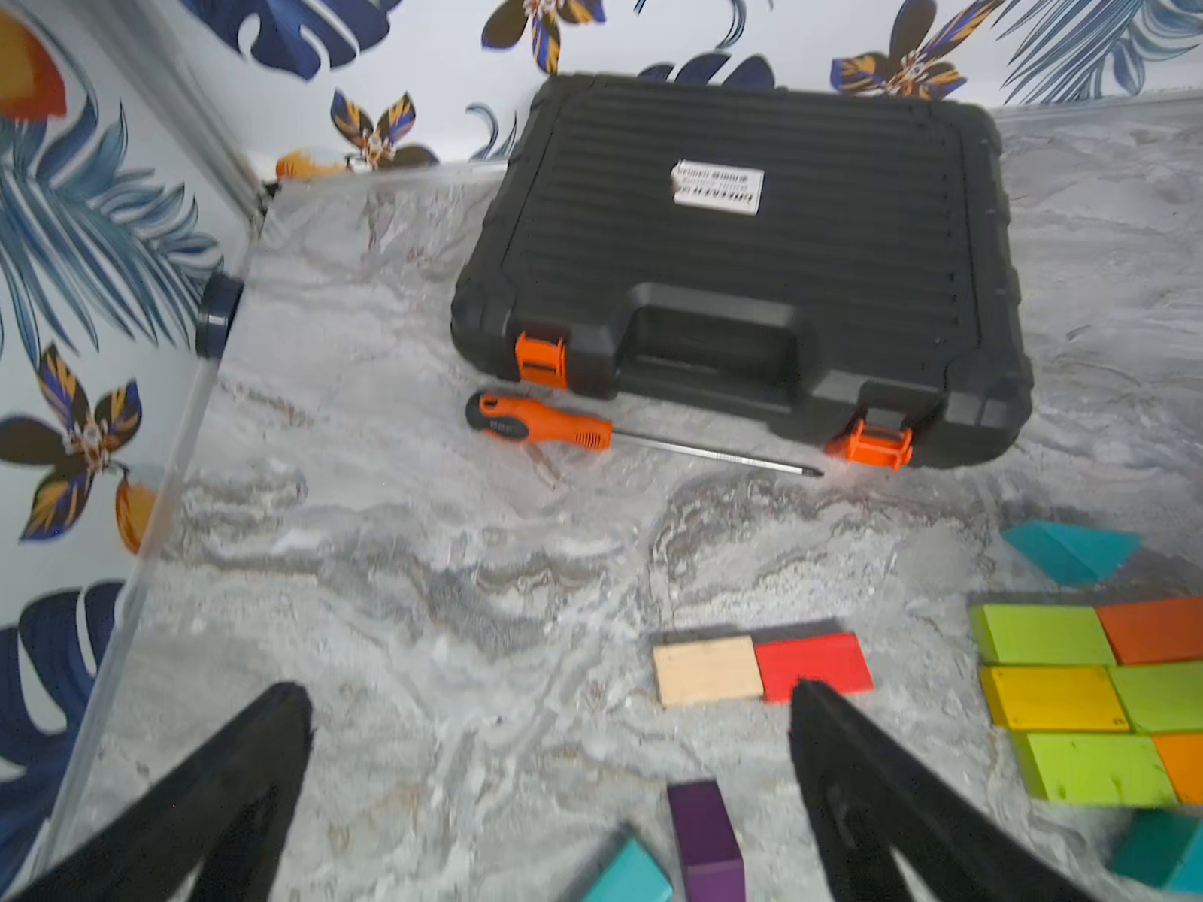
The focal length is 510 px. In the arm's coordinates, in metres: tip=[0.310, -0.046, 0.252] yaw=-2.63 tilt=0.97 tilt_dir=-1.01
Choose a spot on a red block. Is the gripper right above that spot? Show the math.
Red block: at (824, 659)
Where the gripper would land: (582, 715)
Gap right in the image ≈ 0.142 m
Gap up in the image ≈ 0.026 m
Image right, in the arm's axes = (cos(yaw), sin(yaw)) = (cos(-2.63), sin(-2.63)) = (-0.872, -0.490)
Image up, in the arm's axes = (-sin(yaw), cos(yaw)) = (0.490, -0.872)
Move = gap right · image right + gap up · image up = 0.142 · (-0.872, -0.490) + 0.026 · (0.490, -0.872) = (-0.111, -0.092) m
New position = tip + move = (0.310, -0.046) + (-0.111, -0.092) = (0.199, -0.138) m
Distance to move = √((-0.111)² + (-0.092)²) = 0.144 m
Lined up (within 0.02 m)? 0.144 ≥ 0.02, so no
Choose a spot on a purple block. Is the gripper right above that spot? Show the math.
Purple block: at (713, 869)
Where the gripper would land: (582, 715)
Gap right in the image ≈ 0.063 m
Gap up in the image ≈ -0.064 m
Image right, in the arm's axes = (cos(yaw), sin(yaw)) = (cos(-2.63), sin(-2.63)) = (-0.872, -0.490)
Image up, in the arm's axes = (-sin(yaw), cos(yaw)) = (0.490, -0.872)
Move = gap right · image right + gap up · image up = 0.063 · (-0.872, -0.490) + (-0.064) · (0.490, -0.872) = (-0.086, 0.025) m
New position = tip + move = (0.310, -0.046) + (-0.086, 0.025) = (0.224, -0.021) m
Distance to move = √((-0.086)² + 0.025²) = 0.090 m
Lined up (within 0.02 m)? 0.090 ≥ 0.02, so no
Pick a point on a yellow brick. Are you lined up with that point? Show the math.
Yellow brick: at (1034, 697)
Where the gripper would land: (582, 715)
Gap right in the image ≈ 0.248 m
Gap up in the image ≈ 0.006 m
Image right, in the arm's axes = (cos(yaw), sin(yaw)) = (cos(-2.63), sin(-2.63)) = (-0.872, -0.490)
Image up, in the arm's axes = (-sin(yaw), cos(yaw)) = (0.490, -0.872)
Move = gap right · image right + gap up · image up = 0.248 · (-0.872, -0.490) + 0.006 · (0.490, -0.872) = (-0.213, -0.127) m
New position = tip + move = (0.310, -0.046) + (-0.213, -0.127) = (0.097, -0.173) m
Distance to move = √((-0.213)² + (-0.127)²) = 0.248 m
Lined up (within 0.02 m)? 0.248 ≥ 0.02, so no
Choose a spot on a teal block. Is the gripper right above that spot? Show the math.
Teal block: at (1080, 555)
Where the gripper would land: (582, 715)
Gap right in the image ≈ 0.288 m
Gap up in the image ≈ 0.073 m
Image right, in the arm's axes = (cos(yaw), sin(yaw)) = (cos(-2.63), sin(-2.63)) = (-0.872, -0.490)
Image up, in the arm's axes = (-sin(yaw), cos(yaw)) = (0.490, -0.872)
Move = gap right · image right + gap up · image up = 0.288 · (-0.872, -0.490) + 0.073 · (0.490, -0.872) = (-0.215, -0.205) m
New position = tip + move = (0.310, -0.046) + (-0.215, -0.205) = (0.095, -0.251) m
Distance to move = √((-0.215)² + (-0.205)²) = 0.297 m
Lined up (within 0.02 m)? 0.297 ≥ 0.02, so no
